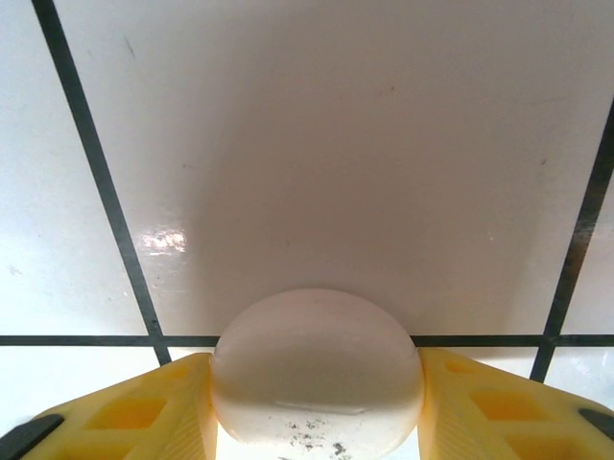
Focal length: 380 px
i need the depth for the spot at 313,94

The estimated depth of the spot at 313,94 from the camera is 6.7 centimeters.

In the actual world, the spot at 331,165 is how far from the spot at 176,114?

The distance from the spot at 331,165 to the spot at 176,114 is 3.1 centimeters.

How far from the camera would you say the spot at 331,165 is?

The distance from the camera to the spot at 331,165 is 7.3 centimeters.

